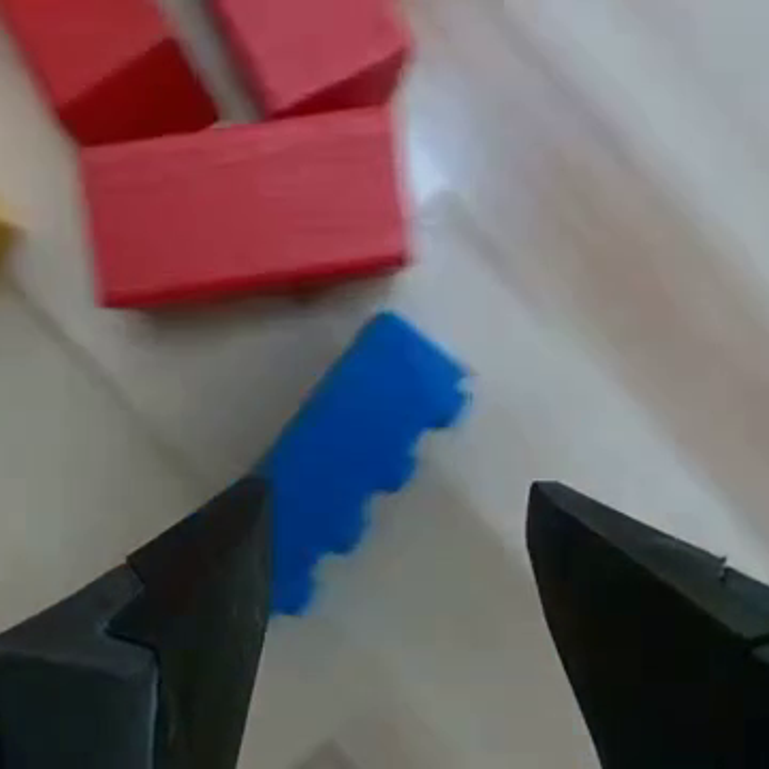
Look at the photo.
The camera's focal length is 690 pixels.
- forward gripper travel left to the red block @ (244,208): 3.5 centimetres.
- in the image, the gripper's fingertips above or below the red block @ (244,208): Below.
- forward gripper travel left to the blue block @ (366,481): 2.0 centimetres.
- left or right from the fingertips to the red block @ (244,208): Left.
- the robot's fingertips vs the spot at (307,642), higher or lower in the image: Higher.
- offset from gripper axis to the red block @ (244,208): Left by 2.9 centimetres, up by 4.2 centimetres.
